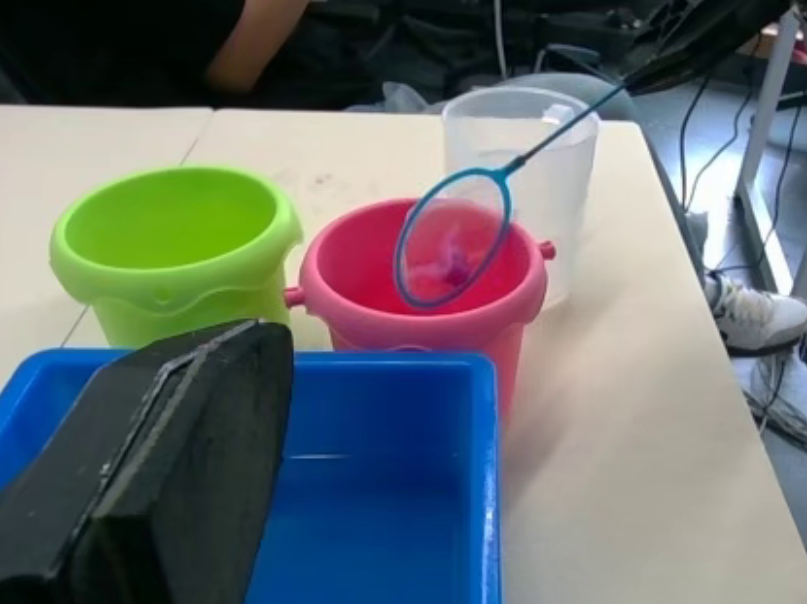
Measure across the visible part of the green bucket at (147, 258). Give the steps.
Physical size ≈ 11.0 cm
Edges: (54, 273), (300, 234)
Apparent size = √((300 − 54)² + (273 − 234)²) = 249 px
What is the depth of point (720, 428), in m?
0.421
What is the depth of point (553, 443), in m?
0.404
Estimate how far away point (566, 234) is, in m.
0.444
